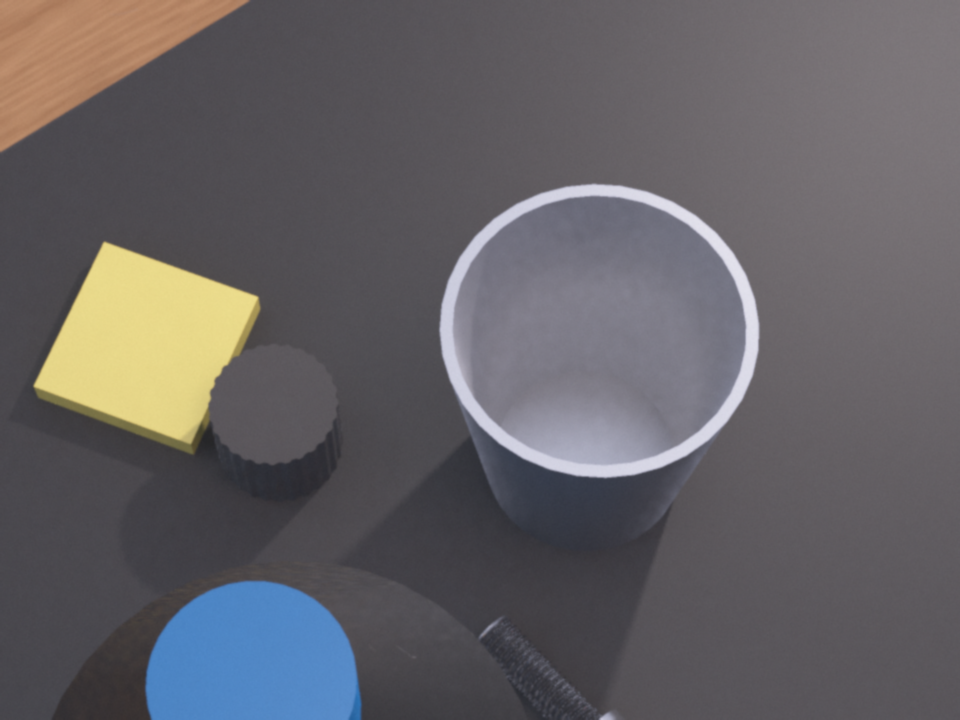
**Question:** Camera distance of the tile located at [146, 347]?
**Answer:** about 0.72 metres

**Question:** please estimate depth for the bolt located at [536, 675]
**Answer:** about 0.67 metres

**Question:** Can you tell me whether the spot at pixel [201, 422] or the spot at pixel [639, 470] is closer to the camera?
**Answer:** the spot at pixel [639, 470]

**Question:** depth of the cup located at [596, 357]
**Answer:** about 0.71 metres

**Question:** What's the 3D distance the tile located at [146, 347] to the spot at pixel [639, 470]?
**Answer:** about 0.17 metres

